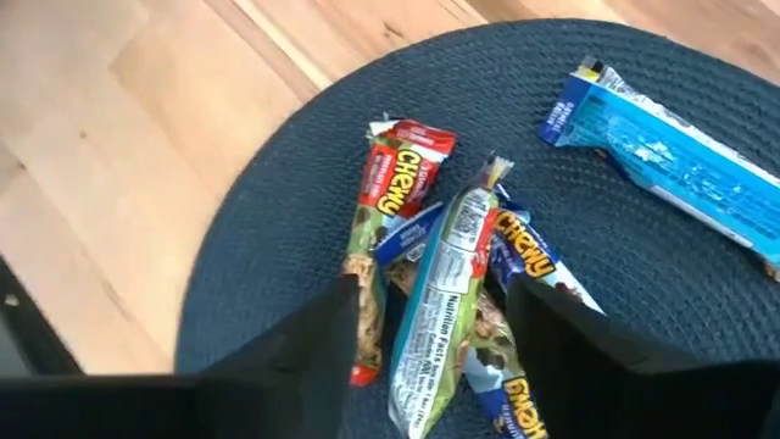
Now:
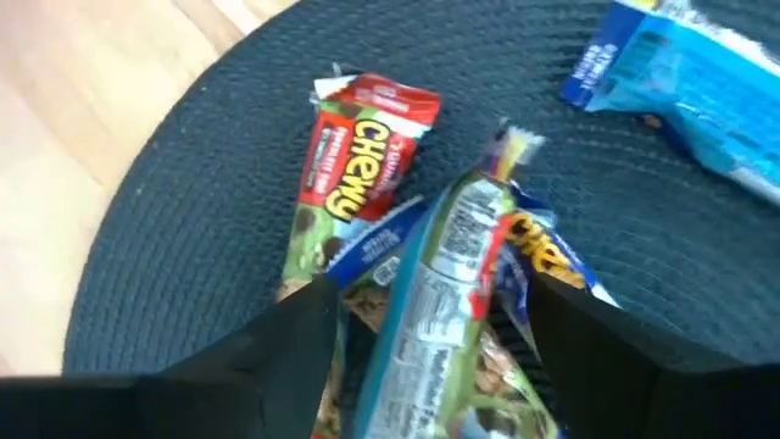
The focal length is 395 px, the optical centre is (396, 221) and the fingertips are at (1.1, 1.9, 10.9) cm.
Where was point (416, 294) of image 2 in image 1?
[438, 259]
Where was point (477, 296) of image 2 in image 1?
[476, 263]
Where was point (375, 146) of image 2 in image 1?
[411, 168]
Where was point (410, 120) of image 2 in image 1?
[434, 150]
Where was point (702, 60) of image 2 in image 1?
[626, 115]
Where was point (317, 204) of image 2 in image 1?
[371, 204]
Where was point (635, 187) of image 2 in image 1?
[592, 198]
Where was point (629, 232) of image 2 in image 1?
[587, 230]
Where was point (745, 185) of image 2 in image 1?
[662, 198]
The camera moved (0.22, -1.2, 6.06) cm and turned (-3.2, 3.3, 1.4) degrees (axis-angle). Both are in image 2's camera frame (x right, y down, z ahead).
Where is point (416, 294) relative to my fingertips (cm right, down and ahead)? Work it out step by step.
Match in image 1: (438, 259)
Lens distortion: small
With the camera's turn undone = (438, 259) rotated by (3.2, -3.3, -1.4) degrees = (416, 236)
Disparity in y = 236 - 294 = -58 px
Pixels from centre = 236 - 221 = 15 px
Depth = (focal length · move down - pixels from centre · move ahead) / disparity = (395 · (-1.2) - 15 · 6.06) / (-58) = (-474 - 90.9) / (-58) = -564.9 / (-58) = 9.7 cm
Right of the camera = (x - centre x) · depth / focal length = (416 - 396) · 9.7 / 395 = 0.5 cm
Down from the camera = (y - centre y) · depth / focal length = (294 - 221) · 9.7 / 395 = 1.8 cm
From the fingertips = (right, down, depth) - fingertips = (0.5, 1.8, 9.7) - (1.1, 1.9, 10.9) = (-0.6, -0.1, -1.2) cm
Would closing now pinch that exact spot? yes
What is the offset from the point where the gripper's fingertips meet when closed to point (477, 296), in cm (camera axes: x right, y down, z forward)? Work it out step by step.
Match in image 1: (476, 263)
Lens distortion: small
With the camera's turn undone = (476, 263) rotated by (3.2, -3.3, -1.4) degrees = (453, 239)
Disparity in y = 239 - 296 = -57 px
Pixels from centre = 239 - 221 = 18 px
Depth = (focal length · move down - pixels from centre · move ahead) / disparity = (395 · (-1.2) - 18 · 6.06) / (-57) = (-474 - 109.08) / (-57) = -583.08 / (-57) = 10.2 cm
Right of the camera = (x - centre x) · depth / focal length = (477 - 396) · 10.2 / 395 = 2.1 cm
Down from the camera = (y - centre y) · depth / focal length = (296 - 221) · 10.2 / 395 = 1.9 cm
From the fingertips = (right, down, depth) - fingertips = (2.1, 1.9, 10.2) - (1.1, 1.9, 10.9) = (1.0, 0.0, -0.7) cm
Would closing now pinch that exact spot? yes
